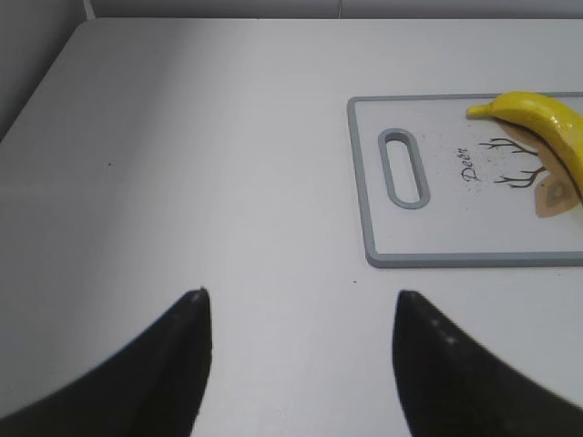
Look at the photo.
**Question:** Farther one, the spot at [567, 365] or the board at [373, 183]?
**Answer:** The board at [373, 183].

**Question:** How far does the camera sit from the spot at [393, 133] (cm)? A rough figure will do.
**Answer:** 48 cm.

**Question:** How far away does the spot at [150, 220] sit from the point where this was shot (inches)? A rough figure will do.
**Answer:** 17 in.

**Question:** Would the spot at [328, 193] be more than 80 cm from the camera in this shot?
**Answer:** No.

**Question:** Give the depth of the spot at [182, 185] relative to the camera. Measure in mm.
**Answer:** 450 mm.

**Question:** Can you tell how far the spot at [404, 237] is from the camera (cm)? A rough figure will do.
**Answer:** 40 cm.

